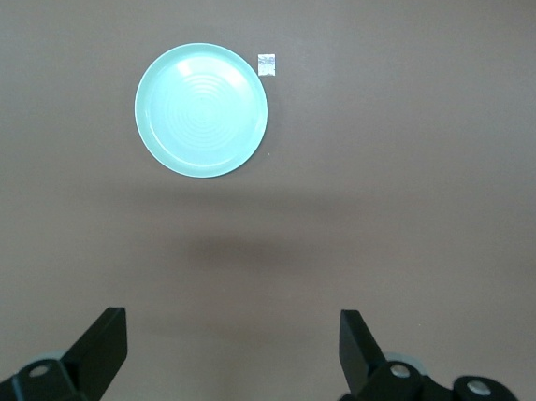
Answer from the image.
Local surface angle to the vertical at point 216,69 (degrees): 87
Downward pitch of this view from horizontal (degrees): 77
